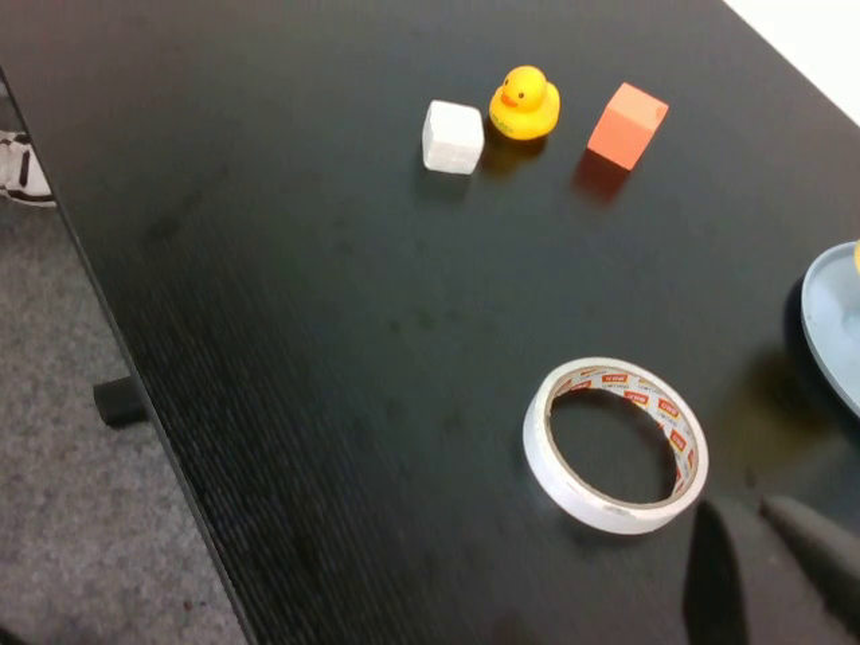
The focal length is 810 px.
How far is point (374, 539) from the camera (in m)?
0.350
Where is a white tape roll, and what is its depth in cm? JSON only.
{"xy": [614, 445], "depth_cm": 40.5}
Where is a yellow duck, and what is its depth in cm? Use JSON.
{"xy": [523, 102], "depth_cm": 50.1}
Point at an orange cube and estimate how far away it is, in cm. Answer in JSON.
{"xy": [628, 124], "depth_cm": 51.1}
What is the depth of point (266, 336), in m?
0.395
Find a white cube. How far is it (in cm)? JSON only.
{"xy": [453, 135], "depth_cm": 47.4}
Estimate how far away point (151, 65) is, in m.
0.485
